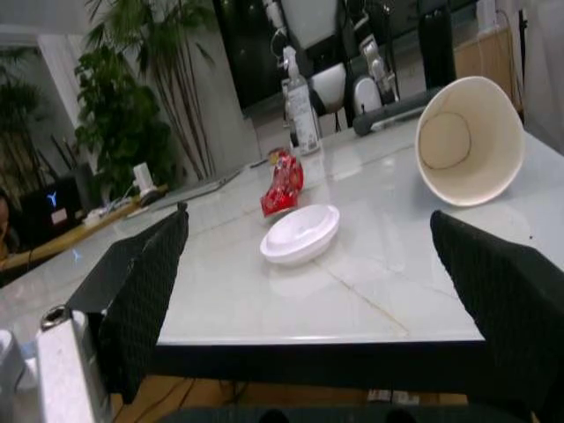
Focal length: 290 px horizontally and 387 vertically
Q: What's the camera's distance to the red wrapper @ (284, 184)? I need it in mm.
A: 442
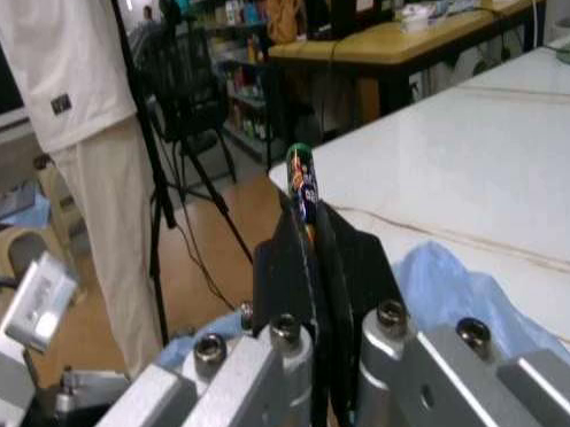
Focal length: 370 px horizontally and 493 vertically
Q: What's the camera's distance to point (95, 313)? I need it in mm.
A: 1952
